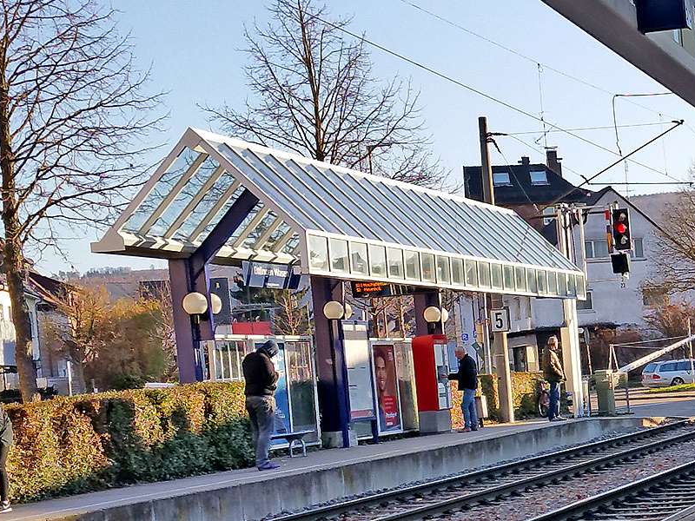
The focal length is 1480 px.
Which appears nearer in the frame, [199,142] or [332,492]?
[332,492]

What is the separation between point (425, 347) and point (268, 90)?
8.63 meters

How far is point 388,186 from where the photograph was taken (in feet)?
99.9

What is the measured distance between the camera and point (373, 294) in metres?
28.1

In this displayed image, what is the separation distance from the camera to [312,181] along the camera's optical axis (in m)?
25.5

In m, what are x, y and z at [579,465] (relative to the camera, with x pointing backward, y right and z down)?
(-21.39, 3.34, 2.97)

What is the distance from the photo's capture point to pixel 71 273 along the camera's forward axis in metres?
26.3

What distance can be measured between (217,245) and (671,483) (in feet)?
25.8

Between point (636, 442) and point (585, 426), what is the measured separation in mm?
4281

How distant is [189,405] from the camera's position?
65.9 ft

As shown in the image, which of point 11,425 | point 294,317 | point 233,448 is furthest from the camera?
point 294,317

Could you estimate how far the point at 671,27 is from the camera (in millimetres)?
9043

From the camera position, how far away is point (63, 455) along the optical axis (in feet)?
56.8

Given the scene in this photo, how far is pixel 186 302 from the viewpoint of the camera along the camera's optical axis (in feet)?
71.8

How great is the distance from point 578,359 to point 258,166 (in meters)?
15.5

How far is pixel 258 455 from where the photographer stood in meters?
19.6

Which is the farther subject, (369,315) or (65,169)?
(369,315)

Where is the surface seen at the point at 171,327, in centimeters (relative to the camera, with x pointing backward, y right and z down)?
(-7497, -888, 340)

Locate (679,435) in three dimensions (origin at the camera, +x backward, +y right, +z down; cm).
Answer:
(-2799, 628, 331)

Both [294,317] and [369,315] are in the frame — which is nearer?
[369,315]

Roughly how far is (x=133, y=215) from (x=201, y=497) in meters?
6.41

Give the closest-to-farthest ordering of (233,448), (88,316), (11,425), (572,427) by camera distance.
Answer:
1. (11,425)
2. (233,448)
3. (572,427)
4. (88,316)

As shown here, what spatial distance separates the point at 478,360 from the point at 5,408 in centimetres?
2813
